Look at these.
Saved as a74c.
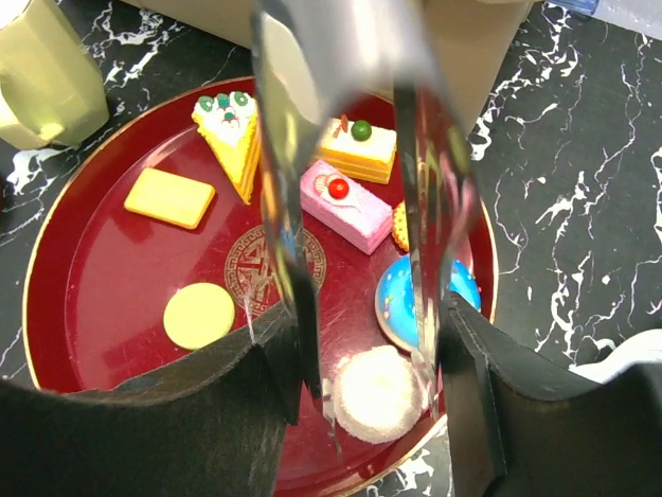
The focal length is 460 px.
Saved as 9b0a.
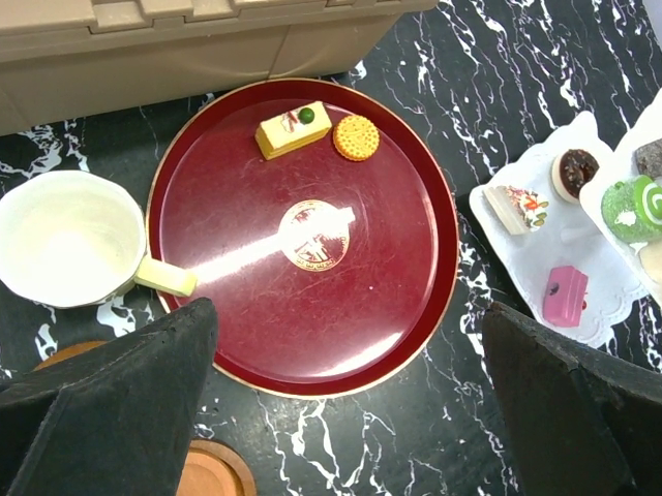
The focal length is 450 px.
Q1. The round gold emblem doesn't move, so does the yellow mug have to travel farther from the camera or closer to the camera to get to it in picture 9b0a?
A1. farther

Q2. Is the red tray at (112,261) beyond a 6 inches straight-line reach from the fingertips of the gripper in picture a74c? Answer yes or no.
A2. Yes.

